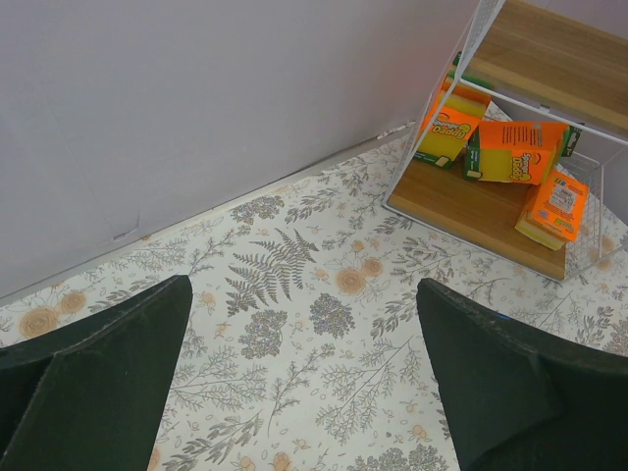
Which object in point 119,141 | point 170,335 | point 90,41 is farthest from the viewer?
point 119,141

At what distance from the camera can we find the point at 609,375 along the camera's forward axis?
0.185 ft

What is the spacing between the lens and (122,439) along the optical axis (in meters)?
0.095

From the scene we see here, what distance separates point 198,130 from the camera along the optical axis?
0.400 meters

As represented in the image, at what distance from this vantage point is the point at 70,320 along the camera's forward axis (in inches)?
15.94

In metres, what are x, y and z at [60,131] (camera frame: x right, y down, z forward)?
(-0.198, -0.086, 0.306)

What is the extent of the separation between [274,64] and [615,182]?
57.1 centimetres

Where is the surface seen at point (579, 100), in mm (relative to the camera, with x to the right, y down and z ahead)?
(253, -128, 351)

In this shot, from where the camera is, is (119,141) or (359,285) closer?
(119,141)

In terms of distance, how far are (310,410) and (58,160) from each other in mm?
335

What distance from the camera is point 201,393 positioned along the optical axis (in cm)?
38.8

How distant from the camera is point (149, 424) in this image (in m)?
0.112

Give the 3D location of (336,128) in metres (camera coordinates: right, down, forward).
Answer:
(0.041, -0.152, 0.526)

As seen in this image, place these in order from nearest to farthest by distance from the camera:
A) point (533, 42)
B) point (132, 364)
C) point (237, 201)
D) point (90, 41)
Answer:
point (132, 364) < point (90, 41) < point (533, 42) < point (237, 201)

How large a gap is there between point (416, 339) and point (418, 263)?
10.3 centimetres

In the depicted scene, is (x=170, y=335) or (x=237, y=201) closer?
(x=170, y=335)

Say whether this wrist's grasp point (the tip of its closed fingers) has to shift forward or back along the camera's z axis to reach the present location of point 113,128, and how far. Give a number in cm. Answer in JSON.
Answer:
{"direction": "forward", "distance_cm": 18.5}

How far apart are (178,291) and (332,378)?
12.57 inches

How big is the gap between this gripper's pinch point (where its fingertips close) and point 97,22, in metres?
0.247

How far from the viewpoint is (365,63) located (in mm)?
458

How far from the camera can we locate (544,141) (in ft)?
1.609

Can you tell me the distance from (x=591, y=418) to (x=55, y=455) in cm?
9.3

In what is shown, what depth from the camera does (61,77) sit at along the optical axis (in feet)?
0.899

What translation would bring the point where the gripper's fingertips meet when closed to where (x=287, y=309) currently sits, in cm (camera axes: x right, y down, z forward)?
(-2.1, 6.2, 29.4)

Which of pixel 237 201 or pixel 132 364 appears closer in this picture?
pixel 132 364

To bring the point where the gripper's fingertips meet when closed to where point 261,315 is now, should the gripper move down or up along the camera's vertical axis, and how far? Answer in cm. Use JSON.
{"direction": "down", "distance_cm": 6.8}

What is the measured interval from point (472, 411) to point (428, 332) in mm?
39
